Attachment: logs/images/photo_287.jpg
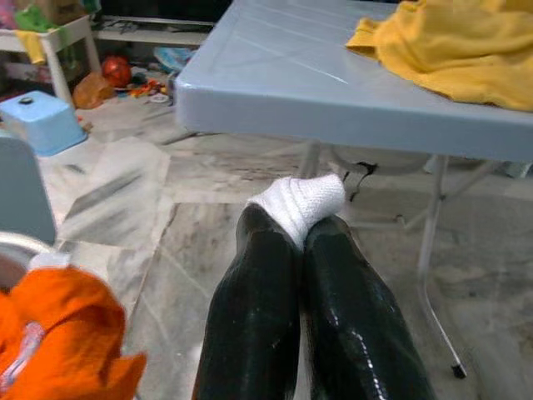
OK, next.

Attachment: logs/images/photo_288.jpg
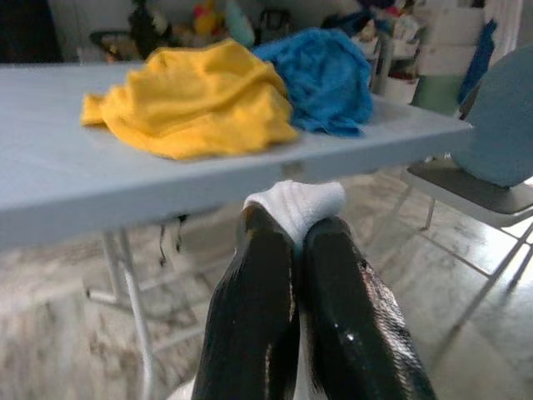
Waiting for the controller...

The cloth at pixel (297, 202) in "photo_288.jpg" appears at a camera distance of 8.5 centimetres.
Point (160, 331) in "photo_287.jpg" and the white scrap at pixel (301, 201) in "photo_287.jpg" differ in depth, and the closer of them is the white scrap at pixel (301, 201) in "photo_287.jpg".
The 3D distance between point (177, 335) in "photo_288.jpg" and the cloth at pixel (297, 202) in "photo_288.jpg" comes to 88.7 centimetres.
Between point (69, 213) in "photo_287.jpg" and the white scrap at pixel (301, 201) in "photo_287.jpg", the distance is 134.9 centimetres.
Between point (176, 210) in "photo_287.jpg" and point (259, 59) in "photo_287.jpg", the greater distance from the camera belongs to point (176, 210) in "photo_287.jpg".
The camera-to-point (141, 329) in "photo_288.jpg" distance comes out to 79.7 centimetres.
